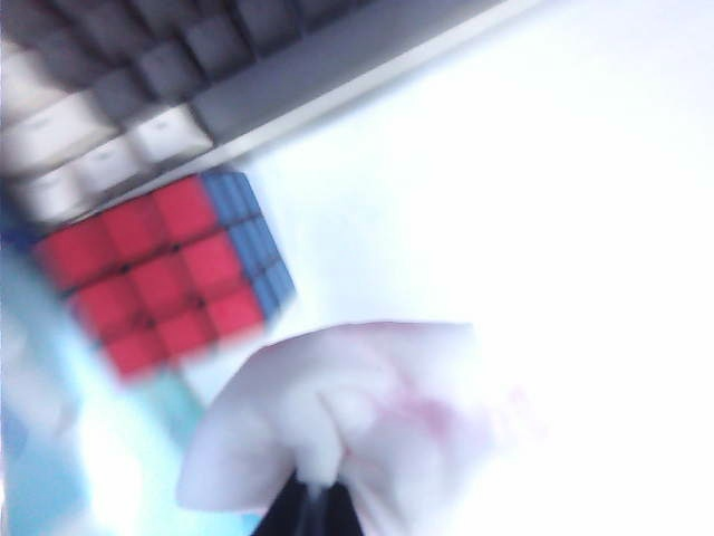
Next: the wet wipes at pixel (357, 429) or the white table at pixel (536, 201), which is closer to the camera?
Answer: wet wipes
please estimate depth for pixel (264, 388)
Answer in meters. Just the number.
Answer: 0.095
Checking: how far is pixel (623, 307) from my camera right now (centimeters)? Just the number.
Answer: 21.7
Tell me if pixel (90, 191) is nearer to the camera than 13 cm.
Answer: no
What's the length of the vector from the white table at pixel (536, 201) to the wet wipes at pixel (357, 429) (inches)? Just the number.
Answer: 5.6
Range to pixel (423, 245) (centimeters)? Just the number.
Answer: 21.1
